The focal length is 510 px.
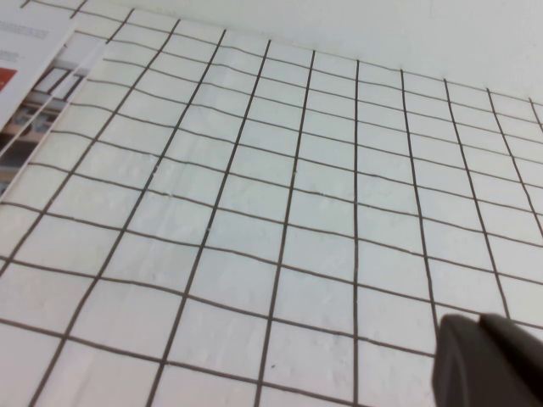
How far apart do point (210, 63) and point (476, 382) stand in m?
0.53

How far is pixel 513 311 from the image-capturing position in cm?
38.6

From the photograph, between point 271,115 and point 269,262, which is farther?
point 271,115

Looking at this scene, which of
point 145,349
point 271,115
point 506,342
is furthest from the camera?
point 271,115

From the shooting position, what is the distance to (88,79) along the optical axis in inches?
19.61

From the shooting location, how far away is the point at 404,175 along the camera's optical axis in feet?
1.59

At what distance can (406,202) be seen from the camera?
0.46 meters

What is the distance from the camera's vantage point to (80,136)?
432 mm

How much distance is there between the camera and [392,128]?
546 mm

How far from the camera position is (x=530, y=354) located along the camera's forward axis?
0.314 feet

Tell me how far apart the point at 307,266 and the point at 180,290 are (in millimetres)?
94

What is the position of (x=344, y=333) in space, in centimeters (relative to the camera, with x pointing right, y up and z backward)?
(4.9, -7.9, -34.0)

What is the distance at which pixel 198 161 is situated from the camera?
0.44 meters

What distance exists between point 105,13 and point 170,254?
0.37 metres

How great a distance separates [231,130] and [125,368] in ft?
0.84

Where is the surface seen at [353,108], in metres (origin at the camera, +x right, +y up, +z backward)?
(0.091, 0.116, -0.561)

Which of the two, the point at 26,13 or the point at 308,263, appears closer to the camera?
the point at 308,263

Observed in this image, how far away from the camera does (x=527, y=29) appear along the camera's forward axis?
0.61 meters

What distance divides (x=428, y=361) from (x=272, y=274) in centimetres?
11.8

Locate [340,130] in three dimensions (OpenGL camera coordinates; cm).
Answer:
(7.2, 8.6, -52.3)

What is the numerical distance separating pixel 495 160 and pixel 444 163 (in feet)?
0.22

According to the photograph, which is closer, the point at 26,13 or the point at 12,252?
the point at 12,252

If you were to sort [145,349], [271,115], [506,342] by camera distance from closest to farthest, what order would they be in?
[506,342] < [145,349] < [271,115]
